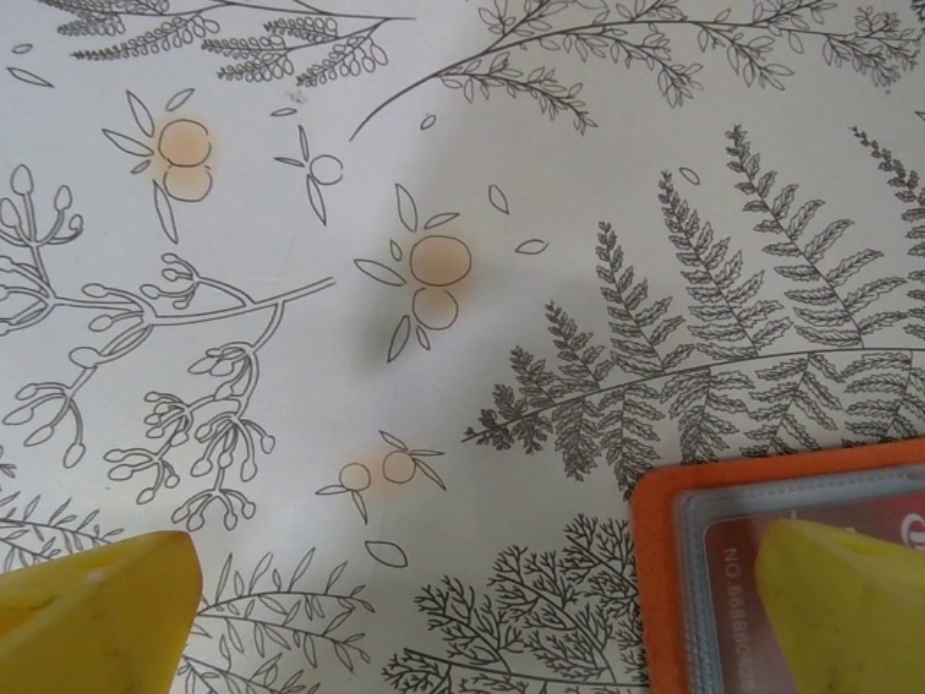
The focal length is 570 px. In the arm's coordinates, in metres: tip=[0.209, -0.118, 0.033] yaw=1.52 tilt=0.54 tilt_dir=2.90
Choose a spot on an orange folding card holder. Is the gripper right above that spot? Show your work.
Orange folding card holder: pixel (654, 498)
Where the gripper would land: (465, 523)
Offset right in the image ≈ 0.040 m
Offset up in the image ≈ 0.004 m
Image right, in the arm's axes = (cos(yaw), sin(yaw)) = (cos(1.52), sin(1.52)) = (0.051, 0.999)
Image up, in the arm's axes = (-sin(yaw), cos(yaw)) = (-0.999, 0.051)
Move = offset right × image right + offset up × image up = 0.040 × (0.051, 0.999) + 0.004 × (-0.999, 0.051) = (-0.002, 0.040) m
New position = tip + move = (0.209, -0.118) + (-0.002, 0.040) = (0.207, -0.078) m
Length of the move = √((-0.002)² + 0.040²) = 0.040 m
Lined up (within 0.02 m)? 0.040 ≥ 0.02, so no
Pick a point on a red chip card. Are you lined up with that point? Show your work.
Red chip card: pixel (753, 661)
Where the gripper would land: (465, 523)
Offset right in the image ≈ 0.060 m
Offset up in the image ≈ -0.031 m
Image right, in the arm's axes = (cos(yaw), sin(yaw)) = (cos(1.52), sin(1.52)) = (0.051, 0.999)
Image up, in the arm's axes = (-sin(yaw), cos(yaw)) = (-0.999, 0.051)
Move = offset right × image right + offset up × image up = 0.060 × (0.051, 0.999) + (-0.031) × (-0.999, 0.051) = (0.034, 0.058) m
New position = tip + move = (0.209, -0.118) + (0.034, 0.058) = (0.243, -0.060) m
Length of the move = √(0.034² + 0.058²) = 0.067 m
Lined up (within 0.02 m)? 0.067 ≥ 0.02, so no
